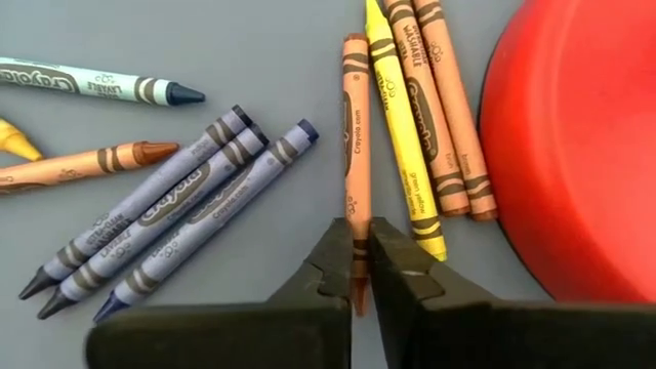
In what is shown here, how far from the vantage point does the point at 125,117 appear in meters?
0.115

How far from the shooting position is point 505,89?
10.1 cm

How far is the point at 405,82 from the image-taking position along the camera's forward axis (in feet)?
0.368

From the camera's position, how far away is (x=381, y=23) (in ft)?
0.364

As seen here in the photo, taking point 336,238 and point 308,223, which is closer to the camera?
point 336,238

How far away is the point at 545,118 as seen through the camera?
0.297 ft

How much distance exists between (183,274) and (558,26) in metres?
0.135

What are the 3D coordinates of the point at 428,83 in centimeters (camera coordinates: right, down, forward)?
(3.3, -3.3, 10.9)

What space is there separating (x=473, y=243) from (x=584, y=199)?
0.113ft

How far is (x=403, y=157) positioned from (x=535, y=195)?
0.126 ft

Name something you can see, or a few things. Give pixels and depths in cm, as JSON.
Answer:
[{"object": "orange crayon", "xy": [357, 133], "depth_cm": 10.6}]

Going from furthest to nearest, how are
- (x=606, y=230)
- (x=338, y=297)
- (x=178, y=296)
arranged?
(x=178, y=296) → (x=606, y=230) → (x=338, y=297)

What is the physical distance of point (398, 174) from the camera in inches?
4.44

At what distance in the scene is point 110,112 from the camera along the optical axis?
115 mm

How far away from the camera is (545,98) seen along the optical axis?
91 millimetres

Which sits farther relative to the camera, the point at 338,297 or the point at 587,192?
the point at 587,192

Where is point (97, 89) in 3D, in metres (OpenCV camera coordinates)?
(-0.076, -0.032, 0.110)

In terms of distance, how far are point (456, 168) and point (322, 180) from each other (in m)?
0.044
